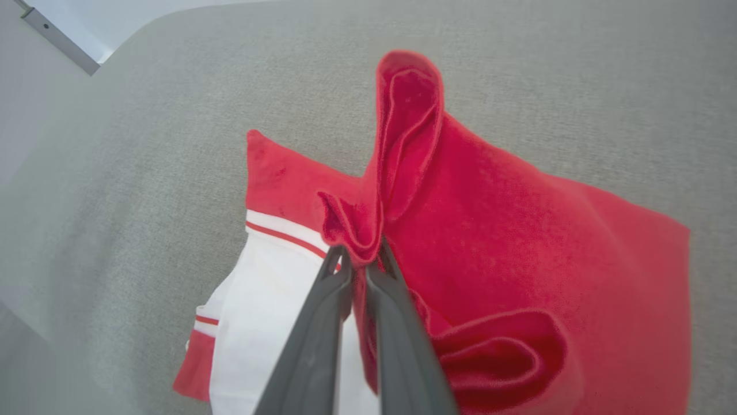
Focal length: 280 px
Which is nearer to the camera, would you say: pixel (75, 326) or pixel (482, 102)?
pixel (482, 102)
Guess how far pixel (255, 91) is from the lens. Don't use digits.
twenty-seven centimetres
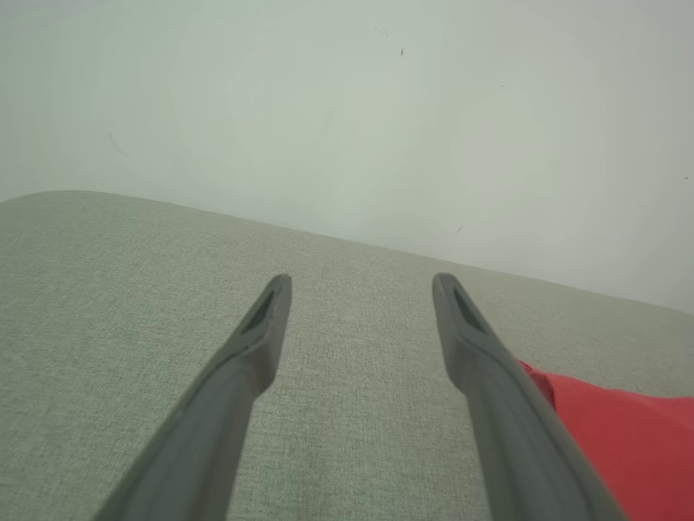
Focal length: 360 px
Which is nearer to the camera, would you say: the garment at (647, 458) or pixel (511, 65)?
the garment at (647, 458)
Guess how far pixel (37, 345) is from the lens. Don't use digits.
twenty-two centimetres
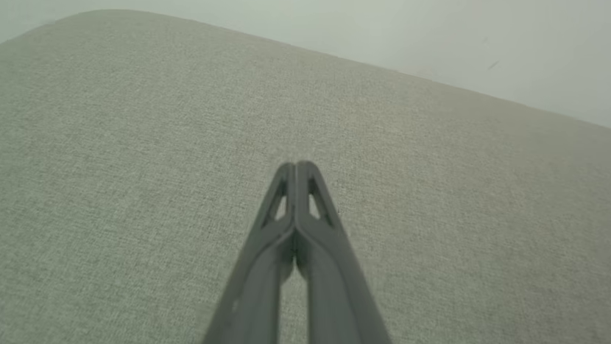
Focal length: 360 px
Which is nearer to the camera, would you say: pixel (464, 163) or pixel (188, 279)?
pixel (188, 279)
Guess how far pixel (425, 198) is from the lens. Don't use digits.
twenty-five centimetres
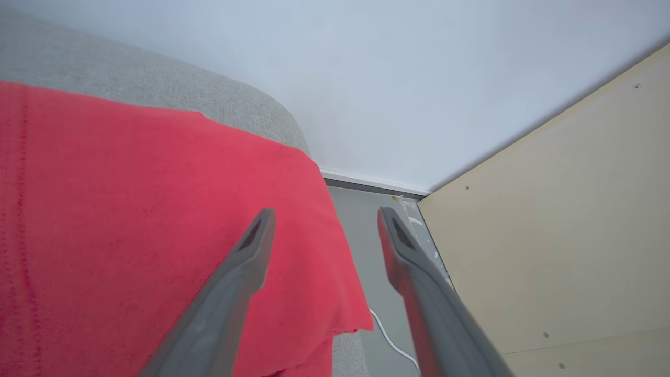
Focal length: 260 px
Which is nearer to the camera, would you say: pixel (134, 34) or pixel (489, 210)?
pixel (134, 34)
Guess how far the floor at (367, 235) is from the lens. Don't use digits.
seventy-nine centimetres
